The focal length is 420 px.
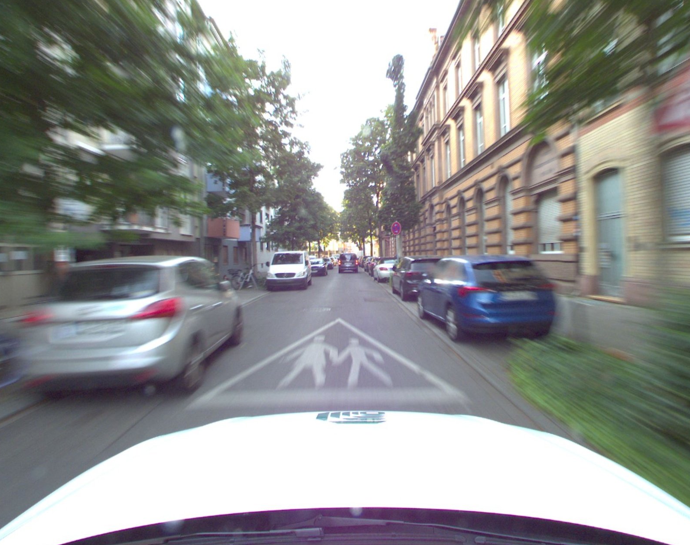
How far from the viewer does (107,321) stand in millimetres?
4416

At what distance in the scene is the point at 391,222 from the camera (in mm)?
20287

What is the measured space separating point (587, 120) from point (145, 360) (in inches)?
220

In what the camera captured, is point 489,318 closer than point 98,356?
No

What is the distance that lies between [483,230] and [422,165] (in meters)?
15.7

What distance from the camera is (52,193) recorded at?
6.05 meters

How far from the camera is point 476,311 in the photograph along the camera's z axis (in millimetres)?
6622

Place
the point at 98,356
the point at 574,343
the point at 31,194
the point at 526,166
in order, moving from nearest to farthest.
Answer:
the point at 98,356, the point at 574,343, the point at 31,194, the point at 526,166

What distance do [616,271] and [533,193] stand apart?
5.25m

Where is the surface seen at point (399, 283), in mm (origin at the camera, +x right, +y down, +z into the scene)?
(1828, 375, 14326)

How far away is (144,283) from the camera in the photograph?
15.0 ft

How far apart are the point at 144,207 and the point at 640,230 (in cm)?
1083

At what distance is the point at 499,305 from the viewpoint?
668 cm

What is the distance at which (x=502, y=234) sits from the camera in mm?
17930

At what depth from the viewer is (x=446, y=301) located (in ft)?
25.4

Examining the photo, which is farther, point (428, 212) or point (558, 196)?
point (428, 212)

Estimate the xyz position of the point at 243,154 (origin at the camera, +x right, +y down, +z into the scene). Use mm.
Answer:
(-1649, -1887, 6715)

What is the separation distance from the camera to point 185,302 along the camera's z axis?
4.96 meters

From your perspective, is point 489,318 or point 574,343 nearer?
point 574,343

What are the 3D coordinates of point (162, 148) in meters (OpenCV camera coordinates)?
(-2.83, -1.90, 6.42)

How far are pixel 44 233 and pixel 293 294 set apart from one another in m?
12.3

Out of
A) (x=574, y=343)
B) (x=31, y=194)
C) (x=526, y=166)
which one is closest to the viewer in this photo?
(x=574, y=343)

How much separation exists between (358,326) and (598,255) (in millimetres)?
7131
